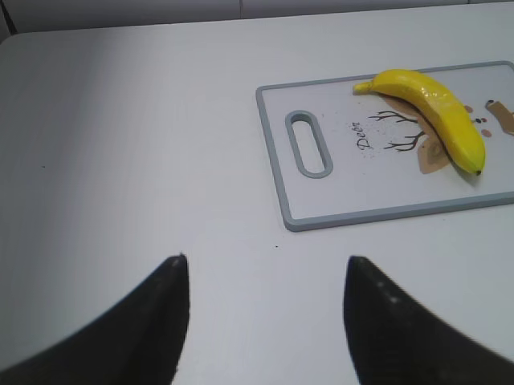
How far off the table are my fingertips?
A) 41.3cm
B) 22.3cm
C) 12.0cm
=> B
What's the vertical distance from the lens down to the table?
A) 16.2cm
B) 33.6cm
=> B
